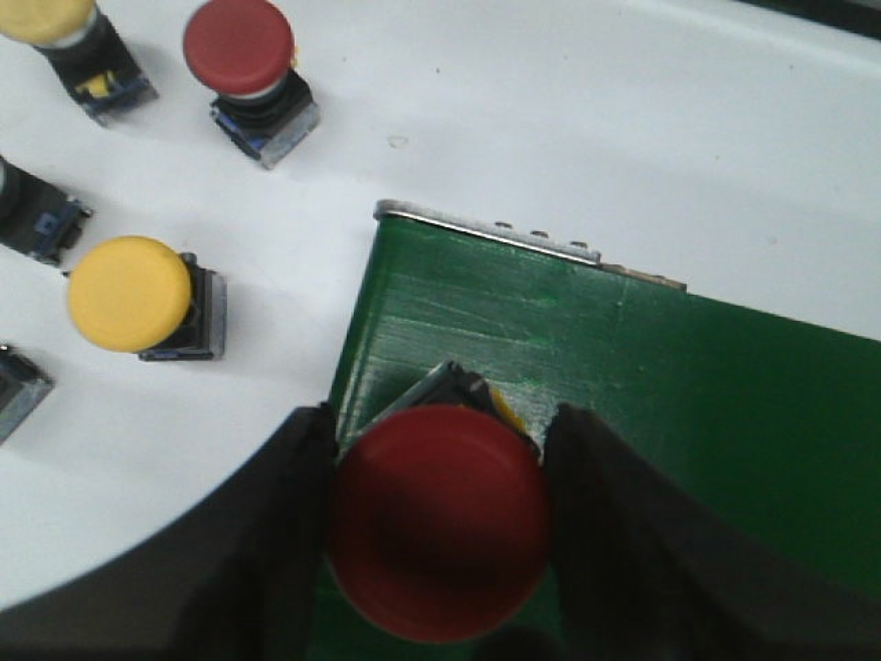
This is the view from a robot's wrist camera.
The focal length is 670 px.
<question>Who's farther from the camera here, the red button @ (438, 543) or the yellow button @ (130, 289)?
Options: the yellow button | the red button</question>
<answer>the yellow button</answer>
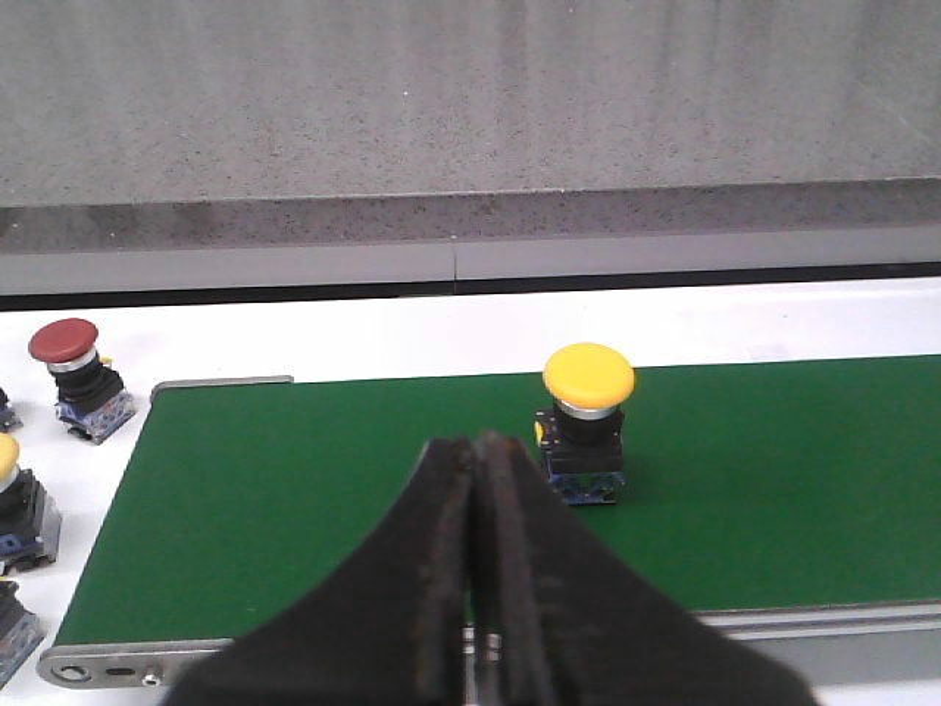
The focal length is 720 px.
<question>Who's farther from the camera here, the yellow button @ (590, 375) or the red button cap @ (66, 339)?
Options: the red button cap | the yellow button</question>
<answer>the red button cap</answer>
